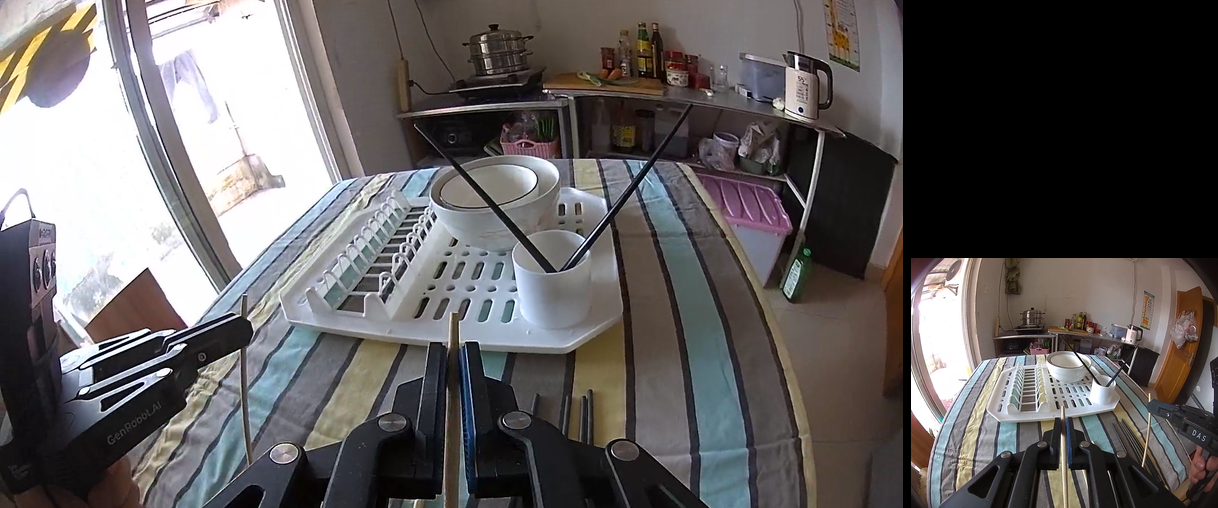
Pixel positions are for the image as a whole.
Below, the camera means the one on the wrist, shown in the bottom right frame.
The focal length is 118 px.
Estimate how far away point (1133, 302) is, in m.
1.17
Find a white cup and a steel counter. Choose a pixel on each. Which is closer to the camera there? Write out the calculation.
White cup: pixel (1103, 393), depth ≈ 30.0 cm
Steel counter: pixel (1084, 335), depth ≈ 113.4 cm
Depths: 30.0 < 113.4
Closer to the camera: white cup
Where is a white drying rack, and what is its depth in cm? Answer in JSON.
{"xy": [1030, 418], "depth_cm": 26.4}
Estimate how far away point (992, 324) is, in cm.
99.3
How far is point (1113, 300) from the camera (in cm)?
120.7
